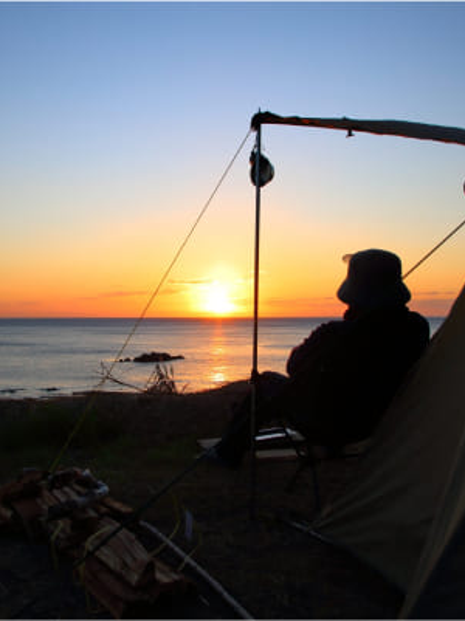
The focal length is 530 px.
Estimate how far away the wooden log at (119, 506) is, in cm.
372.9
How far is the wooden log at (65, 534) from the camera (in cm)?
334.4
